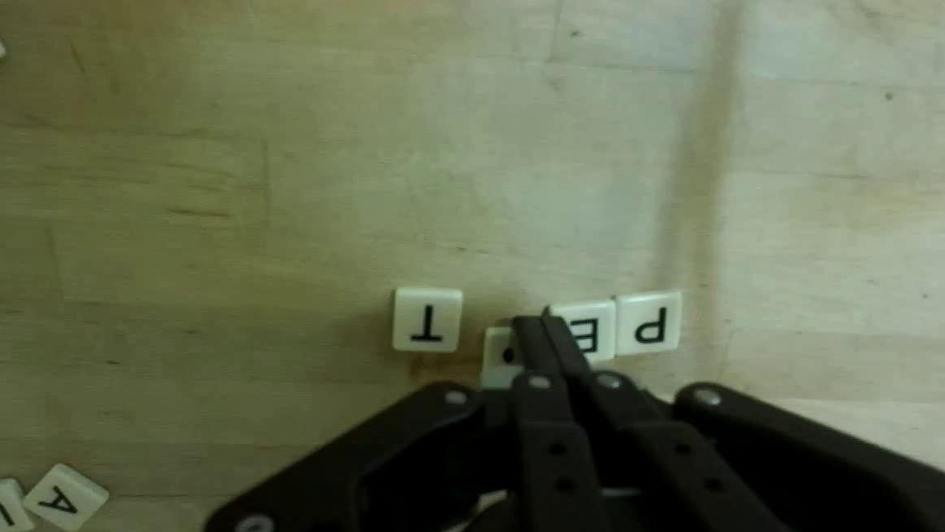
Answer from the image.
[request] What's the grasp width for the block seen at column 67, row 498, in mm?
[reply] 19 millimetres
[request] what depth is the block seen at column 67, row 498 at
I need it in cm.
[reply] 18.6 centimetres
